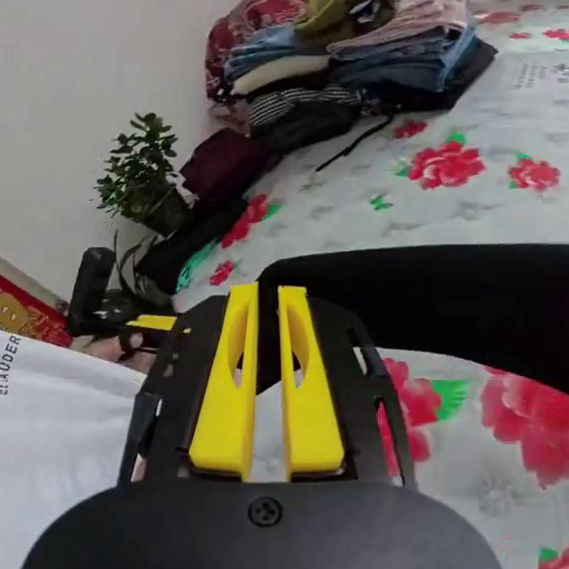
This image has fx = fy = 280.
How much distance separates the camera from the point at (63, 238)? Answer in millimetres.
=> Approx. 1142mm
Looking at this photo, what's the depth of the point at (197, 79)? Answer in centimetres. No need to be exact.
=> Approx. 123cm
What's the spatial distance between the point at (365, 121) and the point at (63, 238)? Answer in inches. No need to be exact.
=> Approx. 56in
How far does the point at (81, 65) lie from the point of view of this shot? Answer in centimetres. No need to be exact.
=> Approx. 92cm
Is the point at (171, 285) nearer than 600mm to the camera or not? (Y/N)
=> N
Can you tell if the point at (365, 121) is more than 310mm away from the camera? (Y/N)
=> Y
